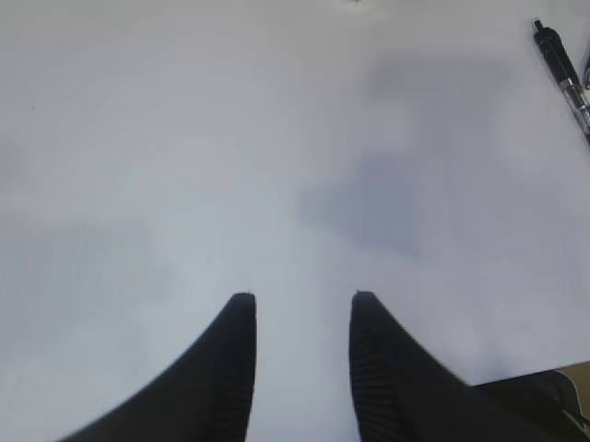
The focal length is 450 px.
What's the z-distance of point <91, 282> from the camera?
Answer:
30.3 cm
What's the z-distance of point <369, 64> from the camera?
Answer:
33.8 cm
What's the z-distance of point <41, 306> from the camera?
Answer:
29.8 cm
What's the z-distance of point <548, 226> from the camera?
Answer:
32.0 cm
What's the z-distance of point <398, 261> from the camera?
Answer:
31.3 cm
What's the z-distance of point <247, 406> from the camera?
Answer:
10.7 cm
